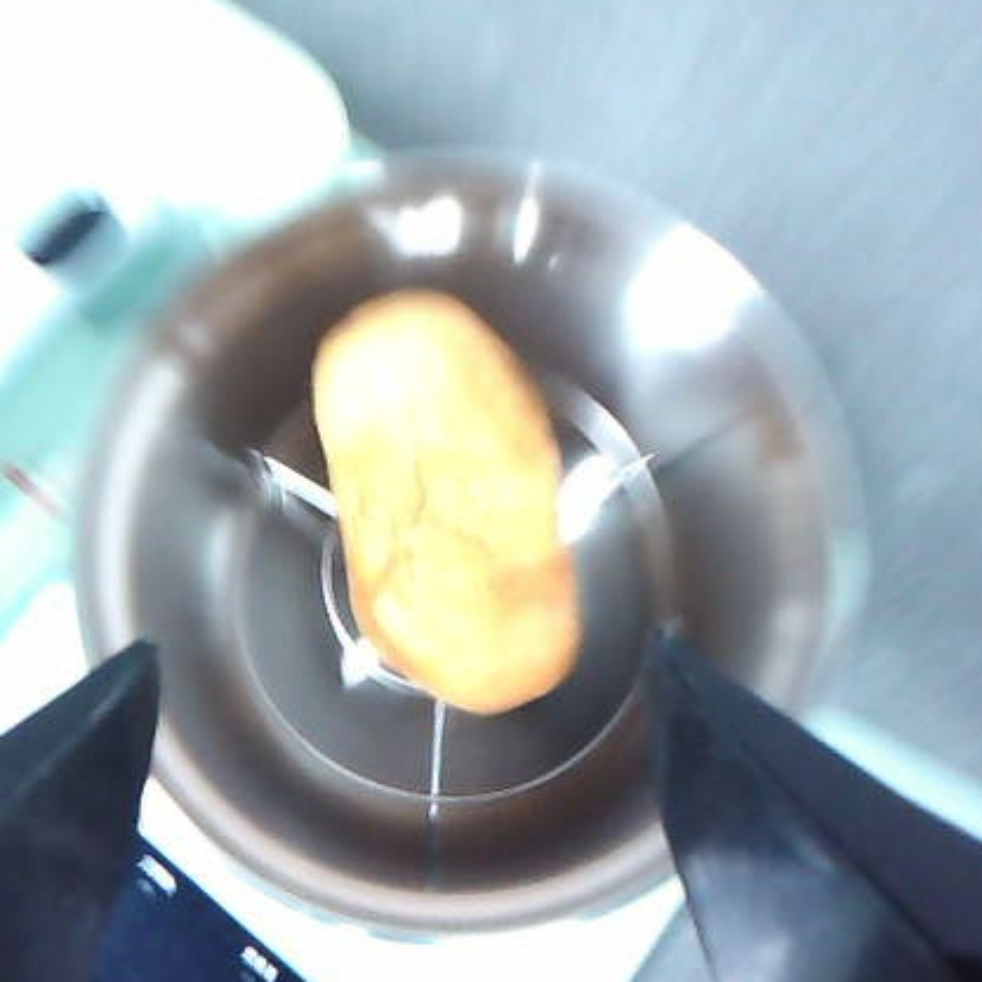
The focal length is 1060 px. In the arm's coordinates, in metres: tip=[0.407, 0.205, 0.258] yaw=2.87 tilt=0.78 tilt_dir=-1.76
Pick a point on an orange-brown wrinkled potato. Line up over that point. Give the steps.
Orange-brown wrinkled potato: at (441, 455)
Spot straight below the gripper: (435, 768)
Offset right in the picture ~ 0.003 m
Offset up in the picture ~ 0.057 m
Picture right, in the arm's axes = (cos(yaw), sin(yaw)) = (cos(2.87), sin(2.87)) = (-0.963, 0.268)
Picture up, in the arm's axes = (-sin(yaw), cos(yaw)) = (-0.268, -0.963)
Move = offset right * picture right + offset up * picture up = 0.003 * (-0.963, 0.268) + 0.057 * (-0.268, -0.963) = (-0.018, -0.054) m
Target = tip + move = (0.407, 0.205) + (-0.018, -0.054) = (0.389, 0.151) m
Distance to move = sqrt((-0.018)**2 + (-0.054)**2) = 0.057 m
Lined up to begin with (within 0.02 m)? 0.057 >= 0.02, so no
